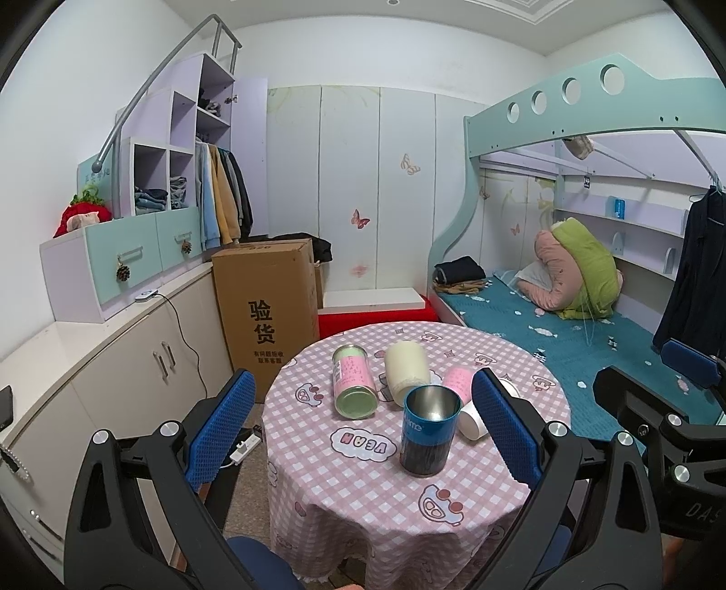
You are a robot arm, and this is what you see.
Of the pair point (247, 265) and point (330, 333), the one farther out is point (330, 333).
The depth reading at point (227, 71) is 3.9 feet.
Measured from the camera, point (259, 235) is 5.7 feet away.
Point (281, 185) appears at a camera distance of 5.6 feet.
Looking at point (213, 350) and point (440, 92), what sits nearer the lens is point (213, 350).
